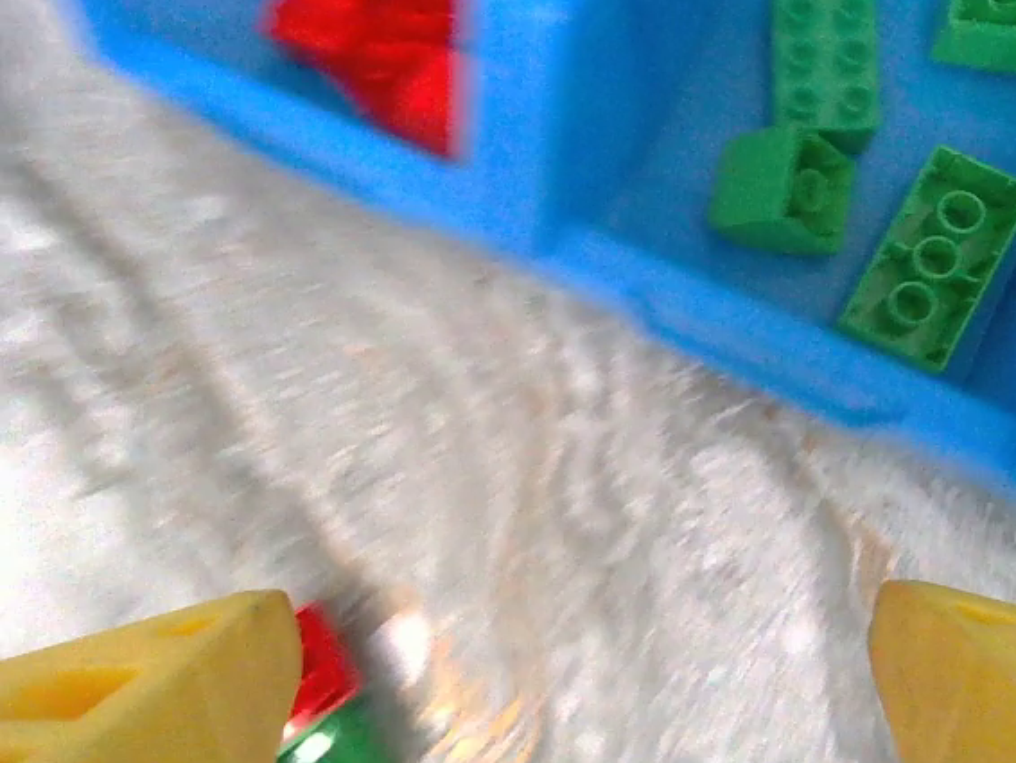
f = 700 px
Sliding the red lego at (329, 683) over to the smaller green brick at (779, 201) would move it in the image in this vertical direction: up.
Centring the red lego at (329, 683) horizontally in the photo means moving it to the right.
If the red lego at (329, 683) were picked up and set down at the smaller green brick at (779, 201), it would have traveled across the image to the right.
